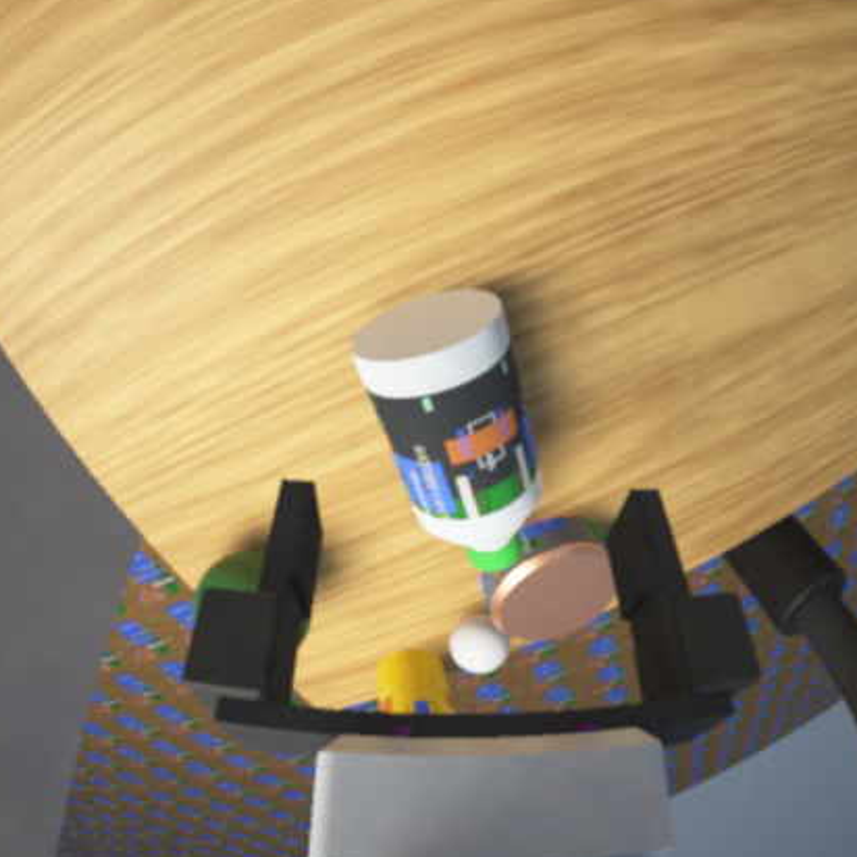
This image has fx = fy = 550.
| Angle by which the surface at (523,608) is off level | 0° |
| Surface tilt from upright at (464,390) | 81° |
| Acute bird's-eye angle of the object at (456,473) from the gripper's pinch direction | 71° |
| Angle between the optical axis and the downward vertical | 32° |
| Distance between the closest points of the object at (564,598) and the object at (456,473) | 1.8 centimetres |
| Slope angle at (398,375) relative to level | 31° |
